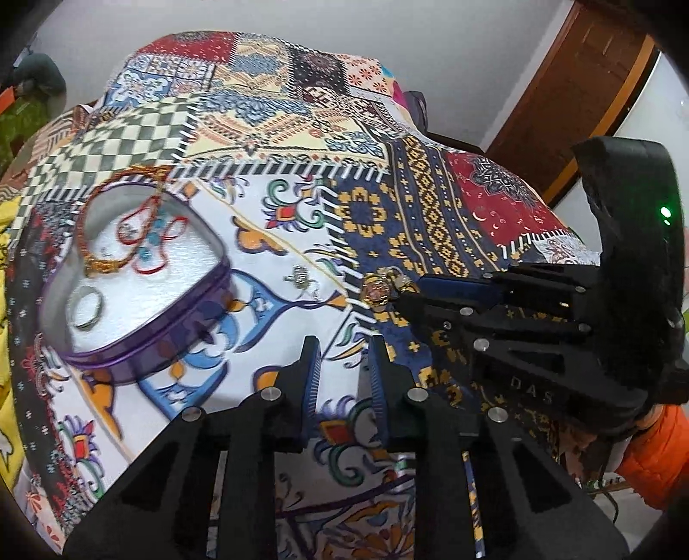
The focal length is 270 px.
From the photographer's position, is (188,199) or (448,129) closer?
(188,199)

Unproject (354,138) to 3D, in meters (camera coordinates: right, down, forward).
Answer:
(0.008, -0.126, 0.217)

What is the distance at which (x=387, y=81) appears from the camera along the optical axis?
0.59m

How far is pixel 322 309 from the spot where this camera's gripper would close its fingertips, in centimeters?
2.5

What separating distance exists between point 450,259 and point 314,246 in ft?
0.39

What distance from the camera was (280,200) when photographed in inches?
6.94

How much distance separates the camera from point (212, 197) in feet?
0.52

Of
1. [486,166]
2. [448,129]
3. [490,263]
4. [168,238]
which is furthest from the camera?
[448,129]

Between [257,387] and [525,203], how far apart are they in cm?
32.0

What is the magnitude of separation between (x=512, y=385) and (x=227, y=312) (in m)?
0.13

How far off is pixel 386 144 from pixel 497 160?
6.724ft

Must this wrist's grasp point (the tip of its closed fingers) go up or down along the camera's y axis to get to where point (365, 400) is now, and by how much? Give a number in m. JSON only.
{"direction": "down", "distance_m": 0.026}

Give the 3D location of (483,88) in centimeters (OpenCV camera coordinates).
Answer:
(99.2, -135.7, 134.9)

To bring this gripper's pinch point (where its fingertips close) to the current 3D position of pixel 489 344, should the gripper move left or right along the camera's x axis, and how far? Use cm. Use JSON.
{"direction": "right", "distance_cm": 6.0}

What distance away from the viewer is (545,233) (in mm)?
216

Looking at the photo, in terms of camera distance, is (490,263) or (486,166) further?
(486,166)

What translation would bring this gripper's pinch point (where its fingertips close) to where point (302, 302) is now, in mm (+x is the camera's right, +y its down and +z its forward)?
(-23, -21, 10)

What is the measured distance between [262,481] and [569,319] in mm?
164

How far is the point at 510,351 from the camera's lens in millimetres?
89

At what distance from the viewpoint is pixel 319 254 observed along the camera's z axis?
16.3 cm

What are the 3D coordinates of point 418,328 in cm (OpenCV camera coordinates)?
(4.4, 3.1, 15.4)

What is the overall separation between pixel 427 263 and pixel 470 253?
54 millimetres

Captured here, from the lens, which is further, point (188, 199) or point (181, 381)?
point (188, 199)

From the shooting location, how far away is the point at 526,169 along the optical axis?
4.837 feet

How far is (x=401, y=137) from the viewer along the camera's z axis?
24.5 cm

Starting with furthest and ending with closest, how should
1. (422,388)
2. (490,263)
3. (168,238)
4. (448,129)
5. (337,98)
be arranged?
(448,129) > (337,98) > (490,263) > (168,238) > (422,388)

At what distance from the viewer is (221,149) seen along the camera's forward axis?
166 mm
